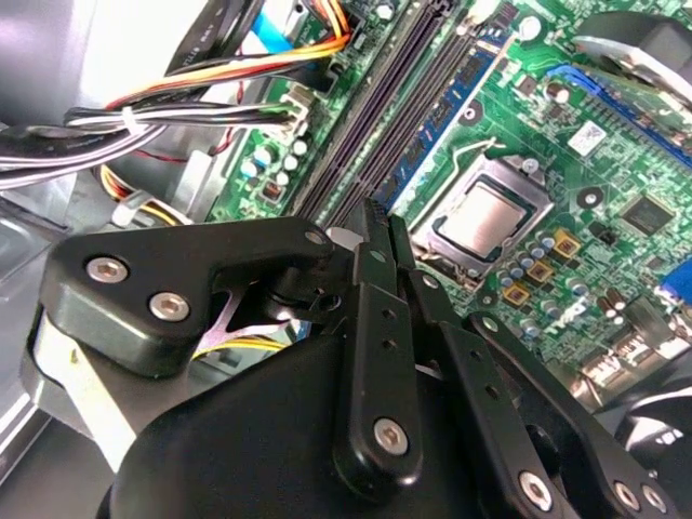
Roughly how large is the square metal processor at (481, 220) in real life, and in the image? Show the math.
True size ≈ 3.3 cm
Edge pixels: (463, 247), (501, 193)
Apparent size = √((501 - 463)² + (247 - 193)²) = 66 px
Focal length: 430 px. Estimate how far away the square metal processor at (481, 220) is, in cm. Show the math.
Distance from the camera = focal length · true size / apparent size = 430 · 3.3 / 66 = 21.5 cm
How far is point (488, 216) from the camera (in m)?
0.210
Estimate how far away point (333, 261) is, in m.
0.121
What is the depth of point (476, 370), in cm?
8.8
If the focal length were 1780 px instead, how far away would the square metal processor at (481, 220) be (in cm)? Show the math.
Distance from the camera = focal length · true size / apparent size = 1780 · 3.3 / 66 = 89.0 cm
